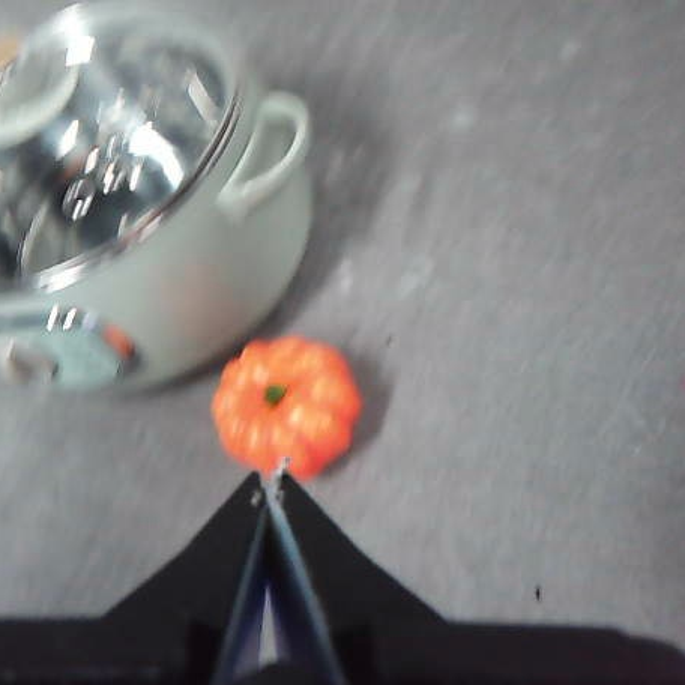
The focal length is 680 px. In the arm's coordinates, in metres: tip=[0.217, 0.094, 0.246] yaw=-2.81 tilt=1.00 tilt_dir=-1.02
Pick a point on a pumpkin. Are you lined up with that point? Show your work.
Pumpkin: at (287, 407)
Going straight down, the gripper lands at: (423, 680)
Error right in the image ≈ -0.049 m
Error up in the image ≈ 0.125 m
Image right, in the arm's axes = (cos(yaw), sin(yaw)) = (cos(-2.81), sin(-2.81)) = (-0.946, -0.326)
Image up, in the arm's axes = (-sin(yaw), cos(yaw)) = (0.326, -0.946)
Move = error right × image right + error up × image up = -0.049 × (-0.946, -0.326) + 0.125 × (0.326, -0.946) = (0.087, -0.102) m
New position = tip + move = (0.217, 0.094) + (0.087, -0.102) = (0.304, -0.008) m
Length of the move = √(0.087² + (-0.102)²) = 0.134 m
Lined up (within 0.02 m)? 0.134 ≥ 0.02, so no
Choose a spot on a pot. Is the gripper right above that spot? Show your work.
Pot: at (184, 293)
Going straight down, the gripper lands at: (423, 680)
Error right in the image ≈ -0.097 m
Error up in the image ≈ 0.186 m
Image right, in the arm's axes = (cos(yaw), sin(yaw)) = (cos(-2.81), sin(-2.81)) = (-0.946, -0.326)
Image up, in the arm's axes = (-sin(yaw), cos(yaw)) = (0.326, -0.946)
Move = error right × image right + error up × image up = -0.097 × (-0.946, -0.326) + 0.186 × (0.326, -0.946) = (0.152, -0.144) m
New position = tip + move = (0.217, 0.094) + (0.152, -0.144) = (0.369, -0.050) m
Length of the move = √(0.152² + (-0.144)²) = 0.209 m
Lined up (within 0.02 m)? 0.209 ≥ 0.02, so no
